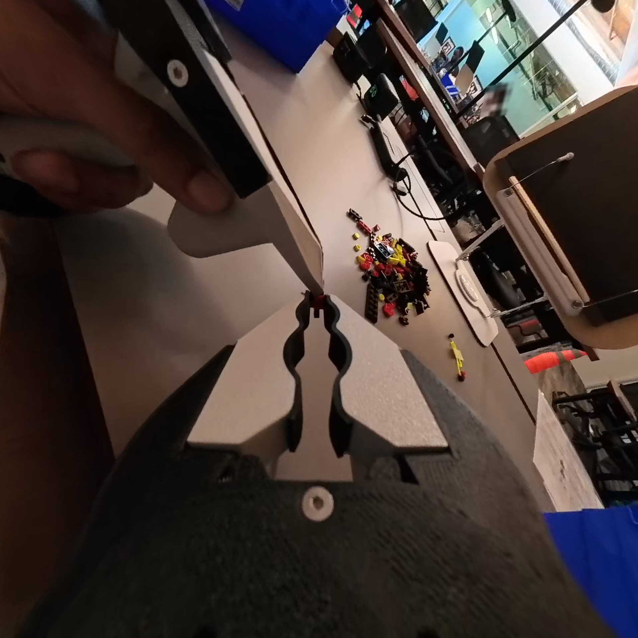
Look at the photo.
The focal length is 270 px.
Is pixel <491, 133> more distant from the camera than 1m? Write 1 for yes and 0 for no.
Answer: 1
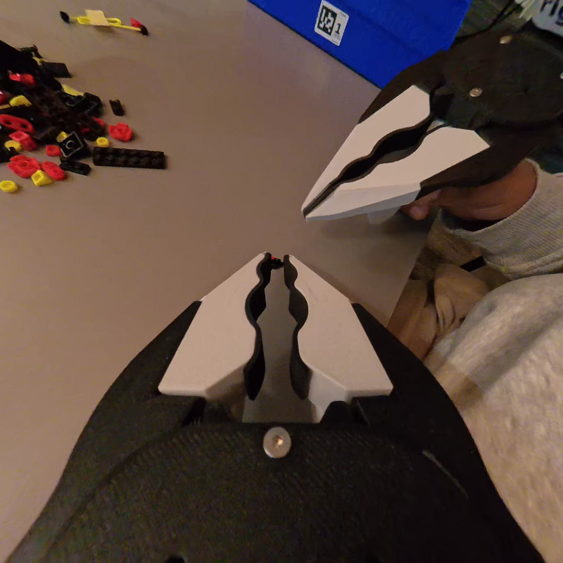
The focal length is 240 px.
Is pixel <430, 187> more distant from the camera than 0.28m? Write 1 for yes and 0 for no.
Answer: 0
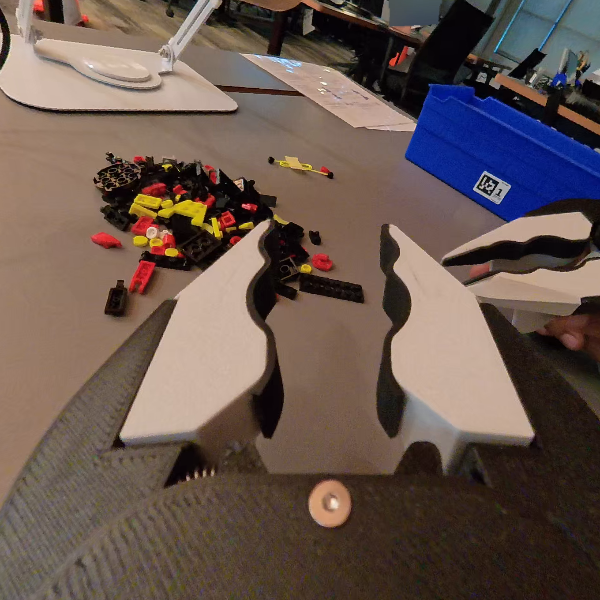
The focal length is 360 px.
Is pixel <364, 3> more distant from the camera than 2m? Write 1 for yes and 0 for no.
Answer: 1
